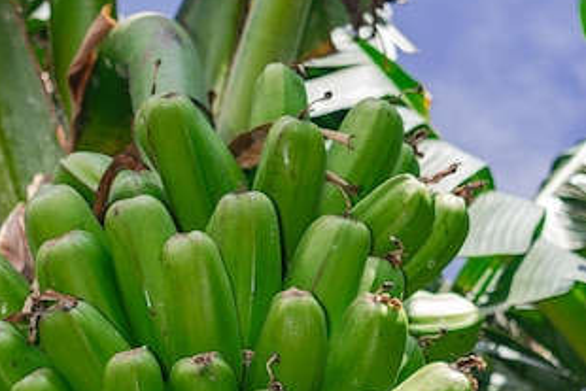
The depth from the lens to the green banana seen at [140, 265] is 5ft.
